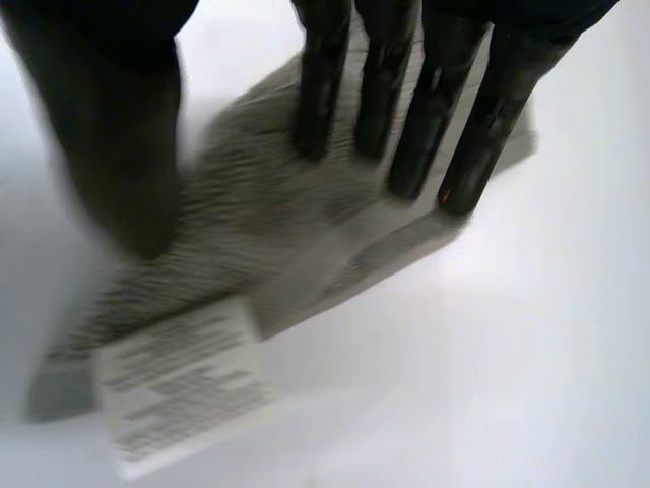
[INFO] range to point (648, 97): 538 mm
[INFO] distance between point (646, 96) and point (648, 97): 4 mm
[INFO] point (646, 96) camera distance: 537 mm
